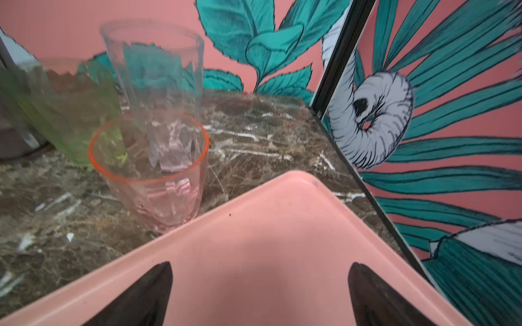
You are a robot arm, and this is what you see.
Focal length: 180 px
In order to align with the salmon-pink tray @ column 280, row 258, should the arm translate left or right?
Right.
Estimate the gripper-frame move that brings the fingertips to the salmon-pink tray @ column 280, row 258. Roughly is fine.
Right by 2 centimeters / down by 8 centimeters / forward by 7 centimeters.
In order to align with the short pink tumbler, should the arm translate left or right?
Left.
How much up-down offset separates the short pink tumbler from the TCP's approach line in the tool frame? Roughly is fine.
Up by 2 centimeters.
